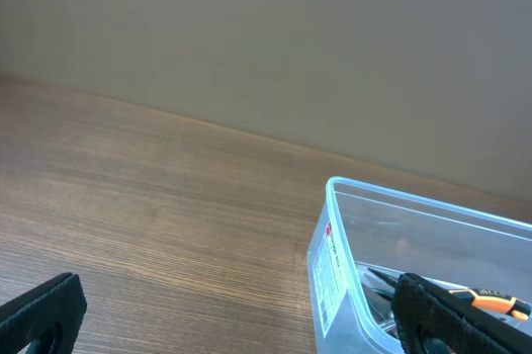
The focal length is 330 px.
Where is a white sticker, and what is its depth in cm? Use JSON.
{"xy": [329, 276], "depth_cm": 26.4}
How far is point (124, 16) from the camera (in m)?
0.544
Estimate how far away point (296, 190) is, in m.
0.480
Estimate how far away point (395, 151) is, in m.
0.618
